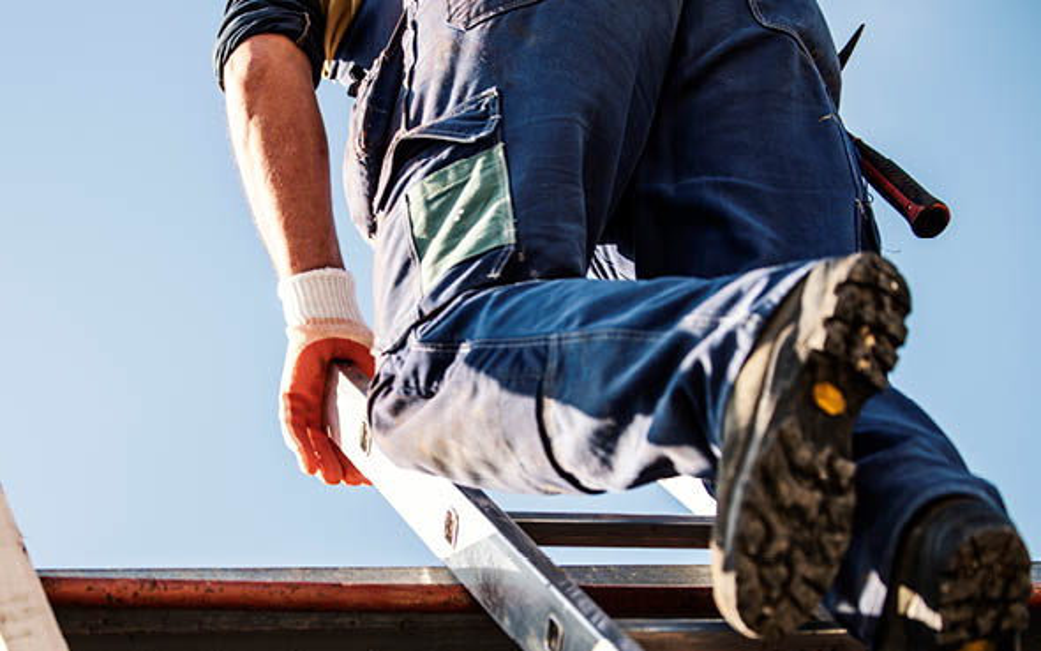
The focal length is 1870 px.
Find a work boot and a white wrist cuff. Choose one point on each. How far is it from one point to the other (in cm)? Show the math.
Work boot: at (800, 441), depth ≈ 139.5 cm
White wrist cuff: at (320, 297), depth ≈ 201.2 cm
Offset across the image ≈ 44.0 cm
Depth offset = 201.2 - 139.5 = 61.7 cm
Total distance = sqrt(offset across the image^2 + depth offset^2) = sqrt(44.0^2 + 61.7^2) = 75.8 cm
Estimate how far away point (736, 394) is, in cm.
141.4
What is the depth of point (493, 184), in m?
1.773
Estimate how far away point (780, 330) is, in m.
1.411
